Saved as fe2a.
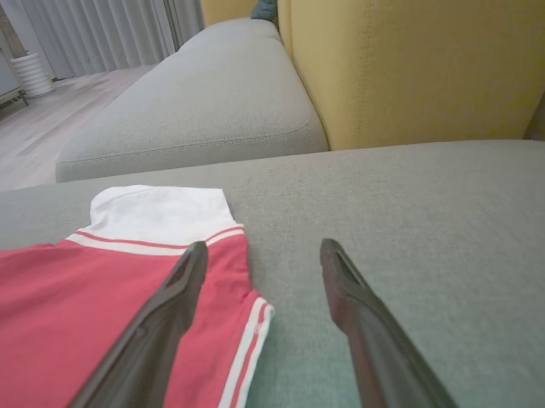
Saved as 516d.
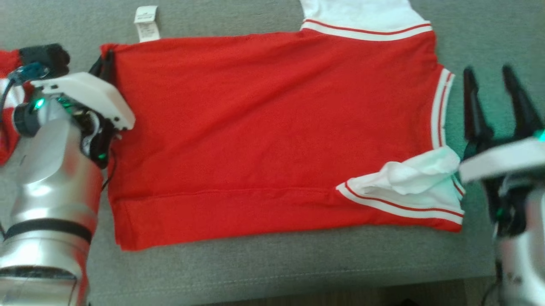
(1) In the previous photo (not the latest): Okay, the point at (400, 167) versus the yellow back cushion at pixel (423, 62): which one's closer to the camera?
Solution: the point at (400, 167)
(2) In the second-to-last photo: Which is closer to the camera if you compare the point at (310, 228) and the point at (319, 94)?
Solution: the point at (310, 228)
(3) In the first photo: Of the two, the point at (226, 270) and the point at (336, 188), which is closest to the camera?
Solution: the point at (226, 270)
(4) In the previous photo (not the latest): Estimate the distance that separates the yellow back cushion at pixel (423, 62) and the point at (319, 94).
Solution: 24.2 cm
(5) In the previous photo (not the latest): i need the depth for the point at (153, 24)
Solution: 314.2 cm
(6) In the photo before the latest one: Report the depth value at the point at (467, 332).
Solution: 15.4 cm
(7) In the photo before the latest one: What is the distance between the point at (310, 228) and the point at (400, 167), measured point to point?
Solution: 14.1 cm
